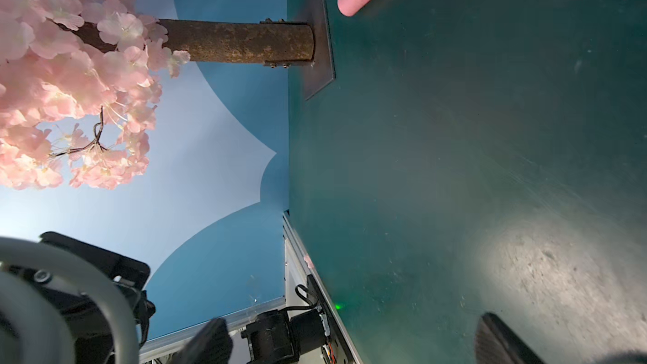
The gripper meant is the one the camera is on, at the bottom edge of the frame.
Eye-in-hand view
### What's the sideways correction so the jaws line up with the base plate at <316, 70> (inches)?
left by 2.2

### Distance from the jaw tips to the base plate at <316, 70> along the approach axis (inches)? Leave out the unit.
17.2

